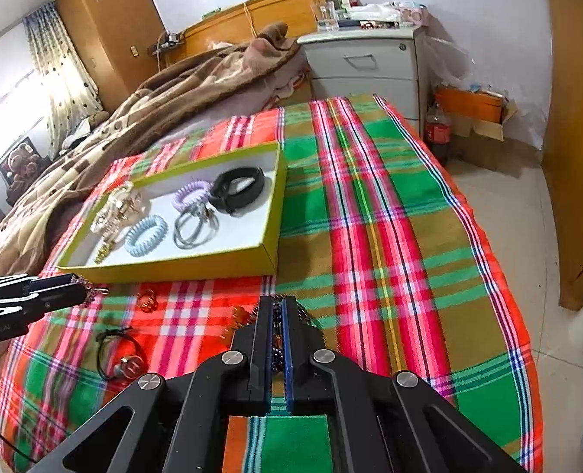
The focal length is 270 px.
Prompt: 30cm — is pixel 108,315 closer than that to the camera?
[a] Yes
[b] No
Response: a

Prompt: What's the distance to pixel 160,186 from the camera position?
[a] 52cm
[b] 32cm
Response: b

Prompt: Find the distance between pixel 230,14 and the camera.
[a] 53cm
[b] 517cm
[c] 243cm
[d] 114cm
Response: d

